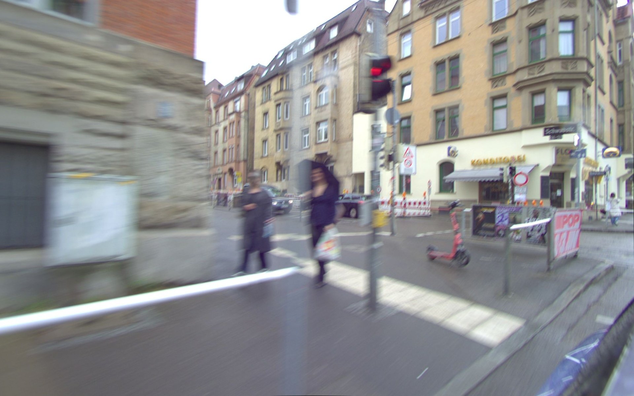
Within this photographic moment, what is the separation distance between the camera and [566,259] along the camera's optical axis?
701cm

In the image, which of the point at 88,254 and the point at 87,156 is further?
the point at 87,156

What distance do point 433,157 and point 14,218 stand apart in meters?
23.6

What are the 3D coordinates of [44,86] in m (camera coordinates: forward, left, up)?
(3.80, 3.12, 1.20)

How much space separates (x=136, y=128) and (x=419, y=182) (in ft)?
74.8

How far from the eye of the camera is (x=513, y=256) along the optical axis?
24.2 feet

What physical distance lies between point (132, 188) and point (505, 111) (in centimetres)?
2226

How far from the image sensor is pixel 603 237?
1257 centimetres

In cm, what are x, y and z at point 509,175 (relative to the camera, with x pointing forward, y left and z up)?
(1806, -1083, 100)

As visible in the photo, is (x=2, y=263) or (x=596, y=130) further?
(x=596, y=130)

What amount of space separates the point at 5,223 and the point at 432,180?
2133cm

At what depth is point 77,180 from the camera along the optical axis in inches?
144

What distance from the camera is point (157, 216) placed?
14.5ft

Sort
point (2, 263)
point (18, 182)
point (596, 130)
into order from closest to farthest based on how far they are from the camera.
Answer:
1. point (2, 263)
2. point (18, 182)
3. point (596, 130)

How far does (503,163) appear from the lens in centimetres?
2024

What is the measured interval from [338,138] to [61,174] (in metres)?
28.7

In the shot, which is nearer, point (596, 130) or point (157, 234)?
point (157, 234)

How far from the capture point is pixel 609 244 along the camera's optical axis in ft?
33.7

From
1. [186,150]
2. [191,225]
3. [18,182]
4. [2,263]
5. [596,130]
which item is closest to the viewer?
[2,263]

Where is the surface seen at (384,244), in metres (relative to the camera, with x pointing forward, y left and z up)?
(8.76, -1.92, -1.30)

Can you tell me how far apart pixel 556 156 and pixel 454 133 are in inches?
375

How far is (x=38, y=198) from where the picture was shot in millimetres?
3936

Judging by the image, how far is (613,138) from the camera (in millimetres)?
23939
